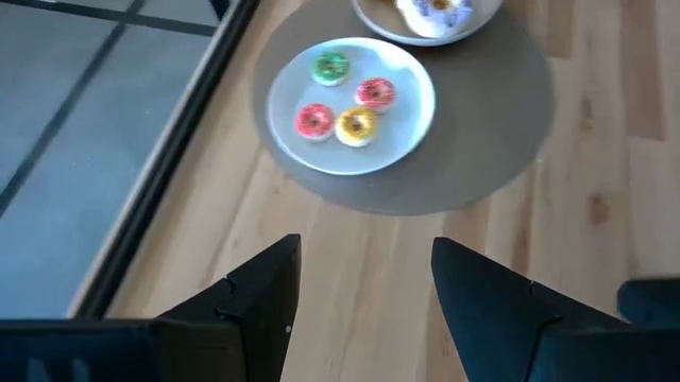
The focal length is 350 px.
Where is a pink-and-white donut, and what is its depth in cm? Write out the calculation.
Position in the image: (315, 118)
Opposite edges: (295, 122), (333, 122)
Apparent span = 333 - 295 = 38 px
Physical span: about 4.5 cm
Depth = focal length * physical span / apparent span = 350 * 4.5 / 38 = 41.4 cm
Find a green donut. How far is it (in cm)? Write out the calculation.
Position in the image: (332, 63)
Opposite edges: (312, 68), (349, 68)
Apparent span = 349 - 312 = 37 px
Physical span: about 4.7 cm
Depth = focal length * physical span / apparent span = 350 * 4.7 / 37 = 44.5 cm
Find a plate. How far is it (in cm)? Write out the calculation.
Position in the image: (378, 59)
Opposite edges: (267, 106), (435, 106)
Apparent span = 435 - 267 = 168 px
Physical span: about 20.5 cm
Depth = focal length * physical span / apparent span = 350 * 20.5 / 168 = 42.7 cm
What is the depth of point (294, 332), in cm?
35.6
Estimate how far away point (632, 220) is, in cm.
36.1
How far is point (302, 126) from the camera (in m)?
0.41
